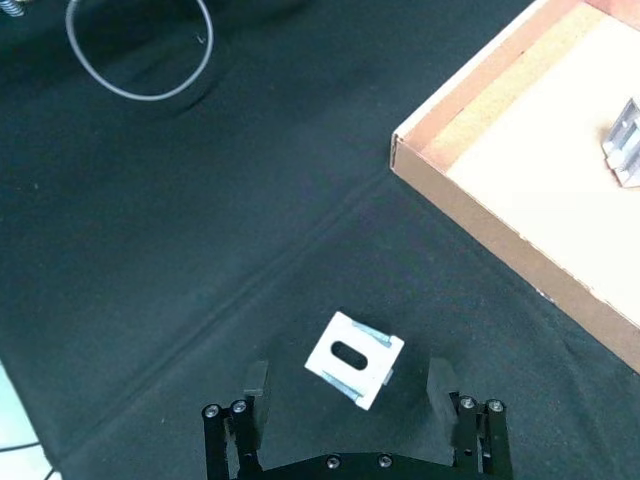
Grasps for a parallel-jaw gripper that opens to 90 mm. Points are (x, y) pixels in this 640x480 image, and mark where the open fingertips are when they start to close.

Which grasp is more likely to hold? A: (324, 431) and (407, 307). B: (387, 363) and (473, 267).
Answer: A

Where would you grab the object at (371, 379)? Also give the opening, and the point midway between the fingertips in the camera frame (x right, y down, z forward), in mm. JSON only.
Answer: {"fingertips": [[343, 419], [389, 314]], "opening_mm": 59, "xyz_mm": [25, 65, 205]}

